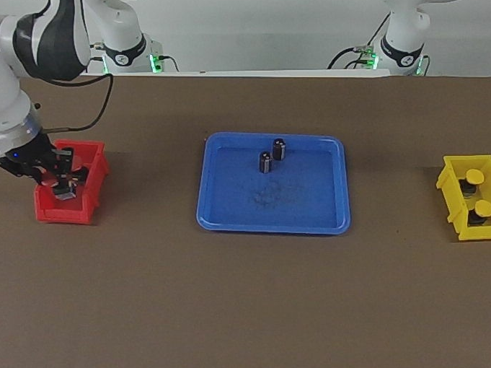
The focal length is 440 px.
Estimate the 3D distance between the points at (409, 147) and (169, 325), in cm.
69.6
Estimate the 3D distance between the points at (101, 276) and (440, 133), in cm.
87.2
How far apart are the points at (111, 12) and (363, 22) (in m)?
1.086
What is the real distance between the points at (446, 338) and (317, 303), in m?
0.250
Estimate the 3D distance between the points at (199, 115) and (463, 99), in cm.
71.5
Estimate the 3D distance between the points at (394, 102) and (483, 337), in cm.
61.0
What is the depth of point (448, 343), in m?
0.837
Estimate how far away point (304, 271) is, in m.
0.918
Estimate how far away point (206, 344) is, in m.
0.829
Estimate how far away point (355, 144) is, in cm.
111.0
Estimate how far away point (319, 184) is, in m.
1.040
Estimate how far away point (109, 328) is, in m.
0.843
